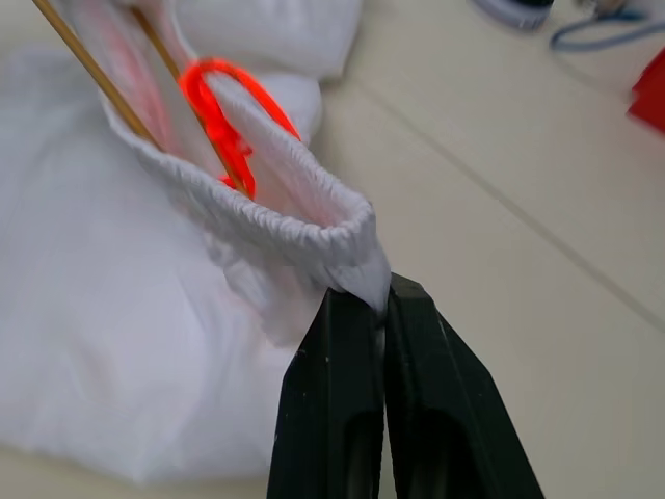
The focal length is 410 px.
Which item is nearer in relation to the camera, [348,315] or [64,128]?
[348,315]

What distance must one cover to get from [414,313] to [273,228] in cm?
3.0

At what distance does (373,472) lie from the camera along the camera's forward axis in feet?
0.20

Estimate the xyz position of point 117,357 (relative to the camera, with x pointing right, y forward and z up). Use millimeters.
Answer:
(-81, 158, -42)

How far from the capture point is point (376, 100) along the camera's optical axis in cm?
31.6

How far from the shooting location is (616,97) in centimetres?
39.5

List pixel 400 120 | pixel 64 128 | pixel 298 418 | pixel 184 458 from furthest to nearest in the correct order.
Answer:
1. pixel 400 120
2. pixel 64 128
3. pixel 184 458
4. pixel 298 418

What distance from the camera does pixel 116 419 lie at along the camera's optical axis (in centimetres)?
15.7

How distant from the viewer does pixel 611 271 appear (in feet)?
0.89

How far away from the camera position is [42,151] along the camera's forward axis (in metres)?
0.21

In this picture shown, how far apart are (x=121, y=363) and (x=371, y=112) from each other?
23.8cm

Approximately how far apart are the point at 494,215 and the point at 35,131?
278 mm

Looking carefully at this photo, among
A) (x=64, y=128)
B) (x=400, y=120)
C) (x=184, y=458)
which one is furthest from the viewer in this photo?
(x=400, y=120)

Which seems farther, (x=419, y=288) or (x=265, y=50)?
(x=265, y=50)

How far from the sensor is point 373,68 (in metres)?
0.33

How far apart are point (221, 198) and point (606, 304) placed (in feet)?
0.86

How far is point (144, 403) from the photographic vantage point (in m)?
0.16

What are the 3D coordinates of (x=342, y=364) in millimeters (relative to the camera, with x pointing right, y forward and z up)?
(2, 63, -18)

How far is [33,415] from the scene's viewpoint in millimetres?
153

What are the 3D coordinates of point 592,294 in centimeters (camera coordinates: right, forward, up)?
(16.7, 25.8, -2.9)

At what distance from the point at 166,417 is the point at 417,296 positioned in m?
0.13

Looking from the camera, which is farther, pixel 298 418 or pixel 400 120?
pixel 400 120

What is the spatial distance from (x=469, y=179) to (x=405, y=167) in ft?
0.16
